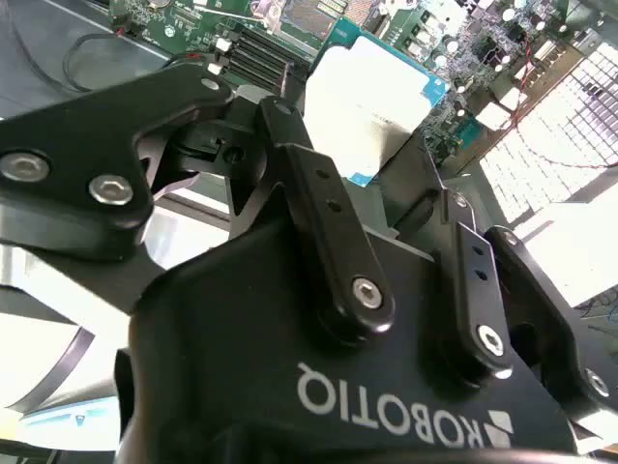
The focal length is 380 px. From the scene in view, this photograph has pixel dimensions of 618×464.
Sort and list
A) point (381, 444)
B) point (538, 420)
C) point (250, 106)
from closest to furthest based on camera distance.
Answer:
point (381, 444) → point (538, 420) → point (250, 106)

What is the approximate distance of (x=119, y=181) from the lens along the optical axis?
0.249 feet

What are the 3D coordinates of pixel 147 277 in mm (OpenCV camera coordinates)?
(-33, 9, 77)

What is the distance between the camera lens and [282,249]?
84 mm

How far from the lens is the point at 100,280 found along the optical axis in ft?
0.238

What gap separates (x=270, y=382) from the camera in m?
0.061

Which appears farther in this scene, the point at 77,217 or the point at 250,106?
the point at 250,106

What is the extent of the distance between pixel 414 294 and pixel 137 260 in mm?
63

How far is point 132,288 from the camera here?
74 mm

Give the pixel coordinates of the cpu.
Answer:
(363, 87)

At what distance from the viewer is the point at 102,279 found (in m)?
0.073

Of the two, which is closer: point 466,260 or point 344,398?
point 344,398

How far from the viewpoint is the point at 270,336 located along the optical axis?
0.066 meters

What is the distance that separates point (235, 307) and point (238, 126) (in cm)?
7.1

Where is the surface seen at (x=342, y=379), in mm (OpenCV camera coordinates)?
(6, 26, 67)

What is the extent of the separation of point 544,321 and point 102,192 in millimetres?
124

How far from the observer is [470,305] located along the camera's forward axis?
89mm
